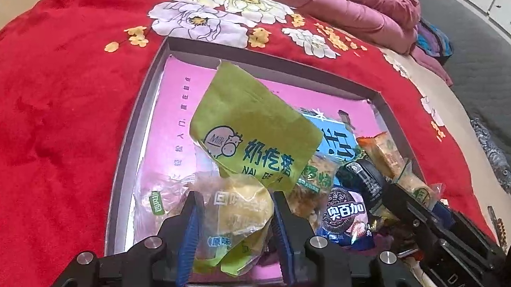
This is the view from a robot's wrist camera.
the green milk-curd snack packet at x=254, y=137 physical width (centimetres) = 4.2
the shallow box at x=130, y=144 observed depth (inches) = 5.7
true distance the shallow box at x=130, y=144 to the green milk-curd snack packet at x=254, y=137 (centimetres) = 9.1
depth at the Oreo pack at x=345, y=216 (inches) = 6.1
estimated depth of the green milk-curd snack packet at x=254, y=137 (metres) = 0.103
